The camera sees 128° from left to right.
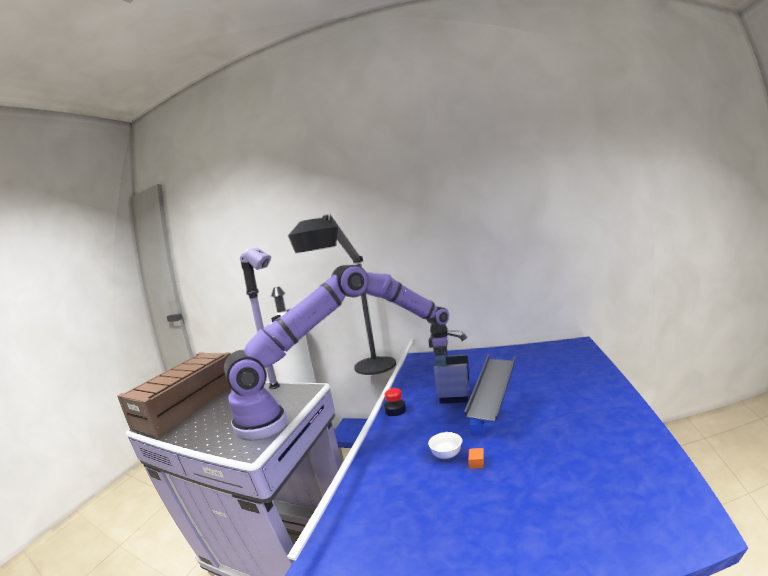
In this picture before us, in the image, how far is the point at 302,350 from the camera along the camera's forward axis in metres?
2.094

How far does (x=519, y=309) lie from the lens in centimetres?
189.8

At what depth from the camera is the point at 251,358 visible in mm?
978

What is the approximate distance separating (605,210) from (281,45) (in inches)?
92.78

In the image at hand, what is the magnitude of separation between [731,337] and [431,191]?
93.27 inches

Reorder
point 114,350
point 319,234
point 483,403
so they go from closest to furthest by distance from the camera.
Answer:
point 483,403 < point 319,234 < point 114,350

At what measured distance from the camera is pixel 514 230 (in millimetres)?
1822

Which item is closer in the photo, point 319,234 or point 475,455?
point 475,455

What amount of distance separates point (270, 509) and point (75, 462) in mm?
2156

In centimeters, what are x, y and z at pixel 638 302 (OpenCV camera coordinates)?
(154.2, 8.8, 169.5)

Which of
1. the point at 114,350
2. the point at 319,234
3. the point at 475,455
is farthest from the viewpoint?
the point at 114,350

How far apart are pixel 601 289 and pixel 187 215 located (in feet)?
9.639

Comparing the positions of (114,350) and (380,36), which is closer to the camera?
(380,36)

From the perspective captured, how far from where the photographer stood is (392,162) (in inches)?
75.44

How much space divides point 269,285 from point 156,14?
1925 millimetres

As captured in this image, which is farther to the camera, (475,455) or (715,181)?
(715,181)

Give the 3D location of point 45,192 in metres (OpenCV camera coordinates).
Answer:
(-2.503, -0.706, 1.599)

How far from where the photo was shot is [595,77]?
1.501 meters

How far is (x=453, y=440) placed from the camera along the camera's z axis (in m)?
1.055

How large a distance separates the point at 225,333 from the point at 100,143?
2032mm

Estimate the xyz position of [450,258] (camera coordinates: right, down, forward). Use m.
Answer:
(0.380, -0.169, 1.944)

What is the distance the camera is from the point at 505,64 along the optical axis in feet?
5.348

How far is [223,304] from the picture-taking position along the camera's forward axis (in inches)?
95.17
